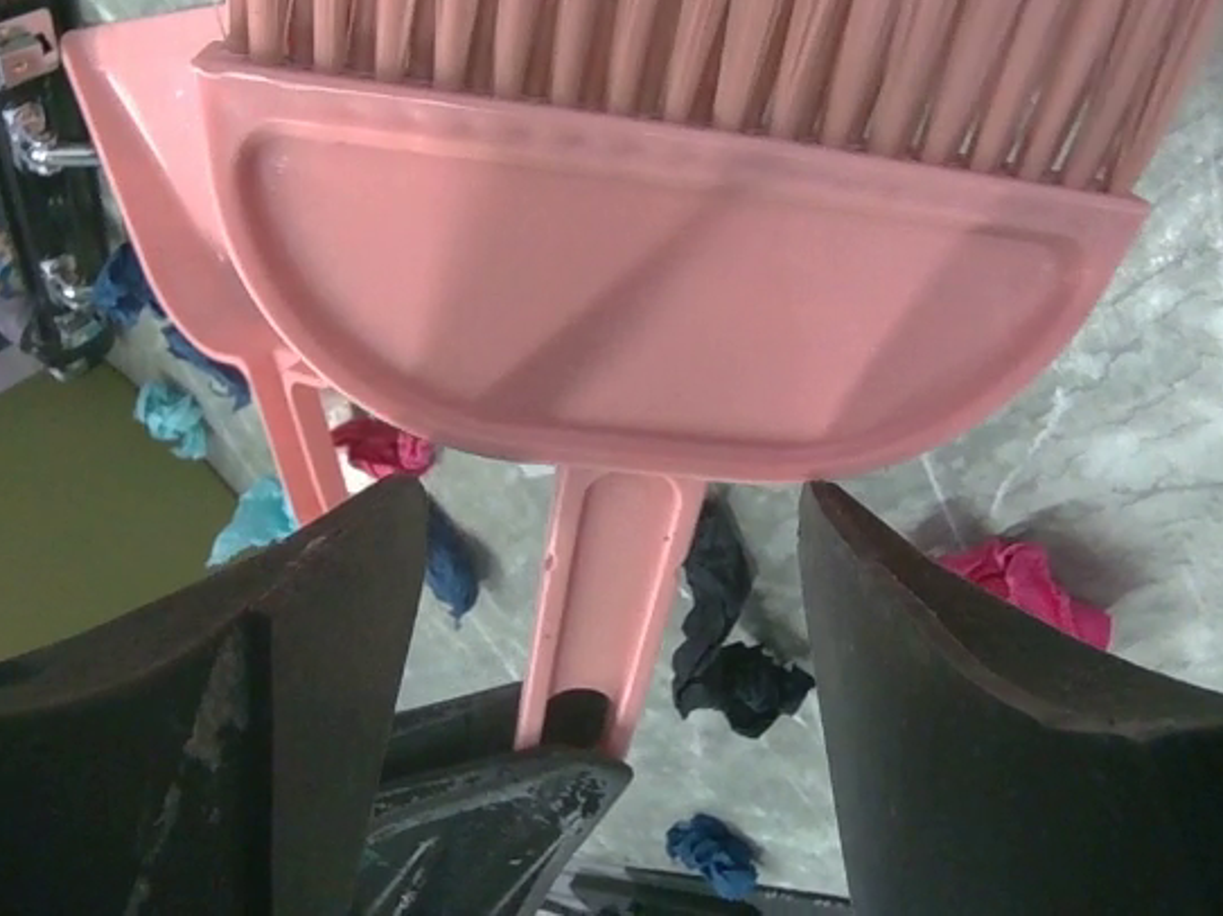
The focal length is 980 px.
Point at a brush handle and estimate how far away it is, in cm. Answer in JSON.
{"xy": [623, 515], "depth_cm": 15.4}
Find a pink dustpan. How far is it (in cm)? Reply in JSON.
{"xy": [132, 75], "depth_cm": 35.9}
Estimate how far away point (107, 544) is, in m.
0.542
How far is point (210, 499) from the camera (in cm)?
58.1
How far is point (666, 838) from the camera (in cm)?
49.6
